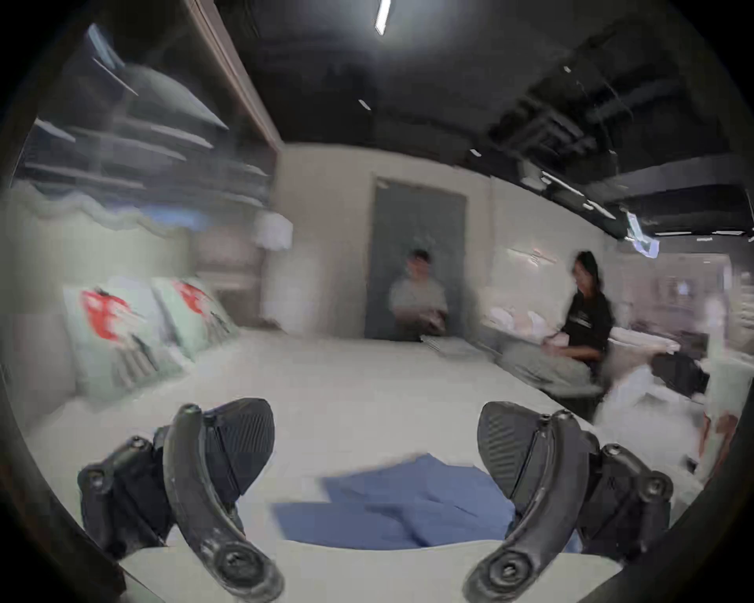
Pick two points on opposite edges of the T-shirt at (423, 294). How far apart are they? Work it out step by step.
Physical size ≈ 52.1 cm
Edges: (389, 294), (444, 295)
Size in the image = sqrt((444 - 389)^2 + (295 - 294)^2) = 55 px
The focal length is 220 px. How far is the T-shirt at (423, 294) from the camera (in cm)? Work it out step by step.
Depth = focal length * physical size / size in the image = 220 * 52.1 / 55 = 208.4 cm
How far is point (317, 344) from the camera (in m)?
1.225
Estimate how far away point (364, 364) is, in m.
1.002
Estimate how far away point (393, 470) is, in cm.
37.2
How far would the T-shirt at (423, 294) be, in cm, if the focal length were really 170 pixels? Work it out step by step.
Depth = focal length * physical size / size in the image = 170 * 52.1 / 55 = 161.0 cm
